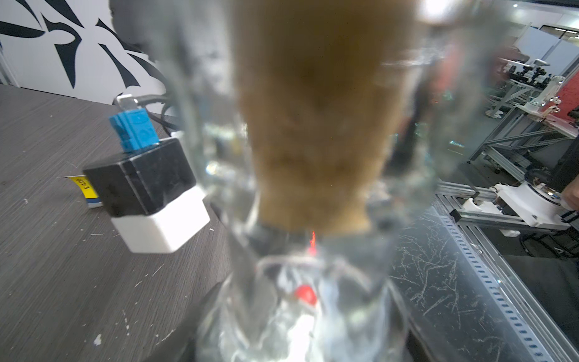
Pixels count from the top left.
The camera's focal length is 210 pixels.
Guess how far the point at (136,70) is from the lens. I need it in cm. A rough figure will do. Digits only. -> 62
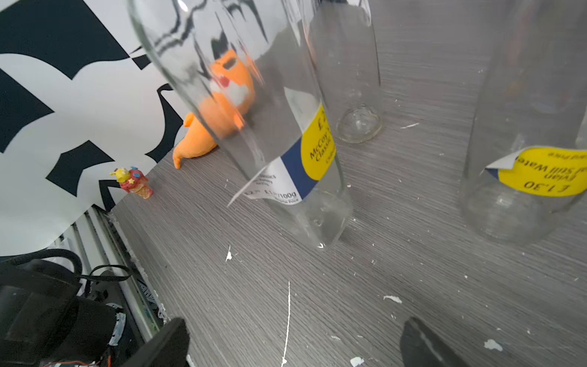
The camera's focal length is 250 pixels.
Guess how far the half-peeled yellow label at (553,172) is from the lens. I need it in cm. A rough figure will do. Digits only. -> 14
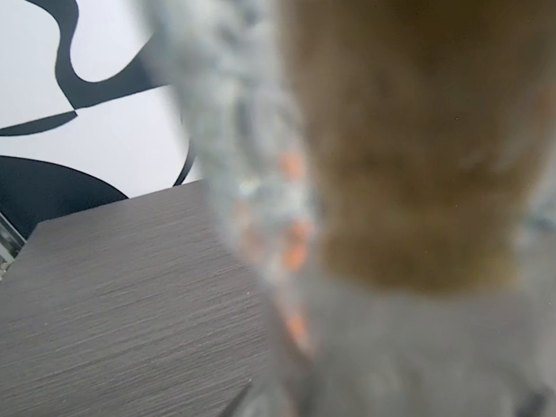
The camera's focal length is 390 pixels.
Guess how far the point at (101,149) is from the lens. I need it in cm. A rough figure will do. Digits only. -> 60
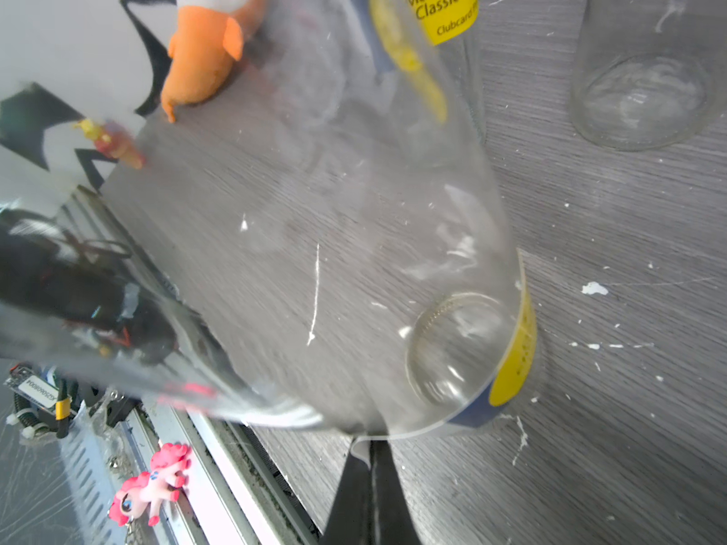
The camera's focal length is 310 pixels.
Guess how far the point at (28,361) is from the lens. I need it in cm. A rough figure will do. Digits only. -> 27
